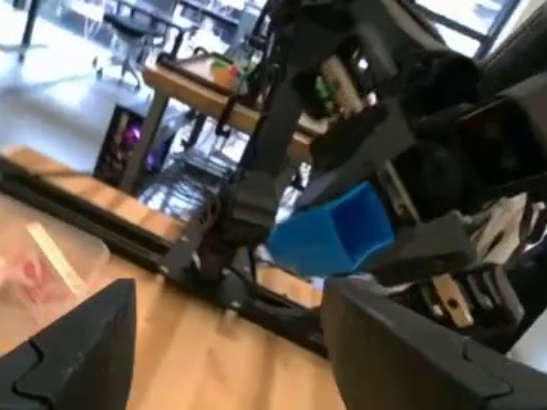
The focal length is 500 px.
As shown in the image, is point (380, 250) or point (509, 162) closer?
point (380, 250)

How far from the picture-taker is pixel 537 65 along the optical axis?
316 millimetres

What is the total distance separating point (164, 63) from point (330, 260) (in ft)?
6.410

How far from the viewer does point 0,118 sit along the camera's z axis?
9.434 feet

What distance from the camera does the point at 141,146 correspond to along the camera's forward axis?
200.4 cm

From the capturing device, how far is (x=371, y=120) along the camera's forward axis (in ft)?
0.915

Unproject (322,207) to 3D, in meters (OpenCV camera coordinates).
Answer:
(0.022, 0.001, 0.240)

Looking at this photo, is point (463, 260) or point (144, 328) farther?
point (144, 328)

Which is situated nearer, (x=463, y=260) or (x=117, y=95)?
(x=463, y=260)

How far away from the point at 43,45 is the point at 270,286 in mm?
4781

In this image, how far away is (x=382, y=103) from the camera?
278 mm

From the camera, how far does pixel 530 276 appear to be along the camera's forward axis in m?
0.633

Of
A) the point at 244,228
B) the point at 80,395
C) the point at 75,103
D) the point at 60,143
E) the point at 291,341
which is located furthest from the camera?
the point at 75,103

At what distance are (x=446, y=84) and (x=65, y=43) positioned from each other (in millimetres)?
5089

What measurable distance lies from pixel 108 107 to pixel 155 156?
5.293ft

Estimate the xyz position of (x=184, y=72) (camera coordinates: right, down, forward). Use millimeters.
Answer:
(-374, -551, 2042)

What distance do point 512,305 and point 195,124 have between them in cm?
298.8

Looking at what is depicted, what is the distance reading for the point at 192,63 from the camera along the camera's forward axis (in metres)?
2.226

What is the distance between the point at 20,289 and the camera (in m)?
0.493

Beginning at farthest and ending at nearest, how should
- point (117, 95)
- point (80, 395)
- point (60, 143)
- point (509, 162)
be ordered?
point (117, 95) > point (60, 143) > point (509, 162) > point (80, 395)

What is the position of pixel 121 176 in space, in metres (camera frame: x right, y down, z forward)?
(-0.733, -0.138, 2.314)

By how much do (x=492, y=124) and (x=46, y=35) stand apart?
524.7 cm

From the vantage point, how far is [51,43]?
15.458ft
